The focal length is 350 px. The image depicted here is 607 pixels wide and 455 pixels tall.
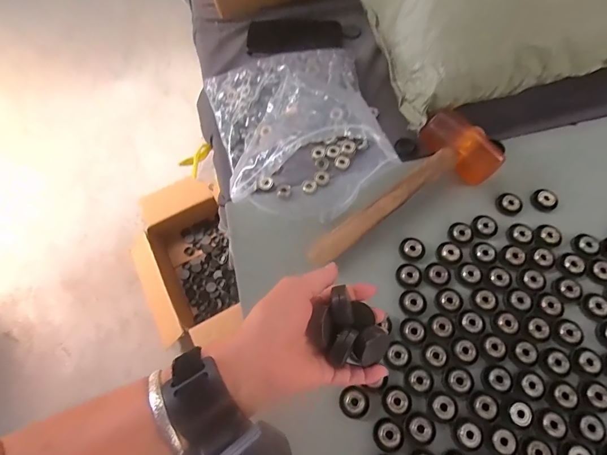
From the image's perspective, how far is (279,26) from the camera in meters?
0.65

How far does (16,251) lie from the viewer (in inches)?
50.60

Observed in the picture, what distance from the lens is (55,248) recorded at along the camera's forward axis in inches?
51.62

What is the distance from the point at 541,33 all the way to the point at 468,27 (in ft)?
0.32

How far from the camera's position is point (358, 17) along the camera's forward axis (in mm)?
647

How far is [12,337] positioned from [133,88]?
114.0 cm

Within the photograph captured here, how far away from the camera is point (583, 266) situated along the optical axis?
43.5 cm

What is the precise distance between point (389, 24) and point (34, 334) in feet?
4.43

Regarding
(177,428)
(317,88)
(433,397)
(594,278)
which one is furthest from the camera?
(317,88)

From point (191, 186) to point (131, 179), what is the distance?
340mm

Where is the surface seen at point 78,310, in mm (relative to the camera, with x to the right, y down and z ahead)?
(-748, 275, 1168)

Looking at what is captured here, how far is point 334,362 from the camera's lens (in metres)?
0.28

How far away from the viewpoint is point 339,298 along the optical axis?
0.29m

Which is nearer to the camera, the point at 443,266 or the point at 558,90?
the point at 443,266

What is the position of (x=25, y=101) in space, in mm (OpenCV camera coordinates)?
(-1106, -501, 1401)

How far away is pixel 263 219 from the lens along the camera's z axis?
46.4 centimetres

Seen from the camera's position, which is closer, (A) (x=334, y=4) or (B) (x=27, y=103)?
(A) (x=334, y=4)

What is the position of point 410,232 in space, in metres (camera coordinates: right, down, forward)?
(0.143, 0.007, 0.471)

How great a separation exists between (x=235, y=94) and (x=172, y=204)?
0.76 m

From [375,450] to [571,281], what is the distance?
0.31 meters

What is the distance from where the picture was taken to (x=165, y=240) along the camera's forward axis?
3.938 ft

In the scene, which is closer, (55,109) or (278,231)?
(278,231)

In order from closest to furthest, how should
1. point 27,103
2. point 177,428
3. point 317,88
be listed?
point 177,428
point 317,88
point 27,103
